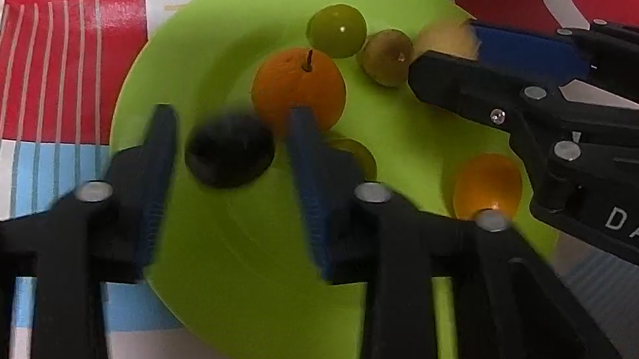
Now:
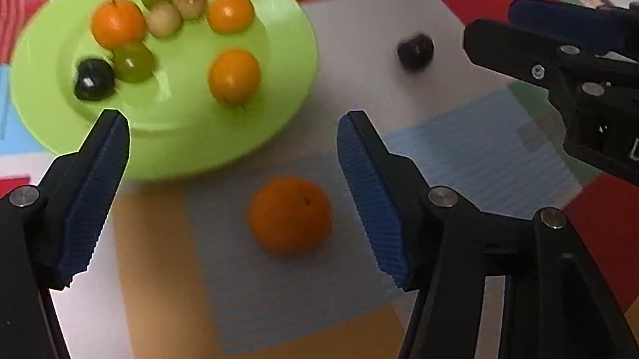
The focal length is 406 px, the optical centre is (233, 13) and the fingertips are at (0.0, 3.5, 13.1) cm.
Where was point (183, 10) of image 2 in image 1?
[386, 70]
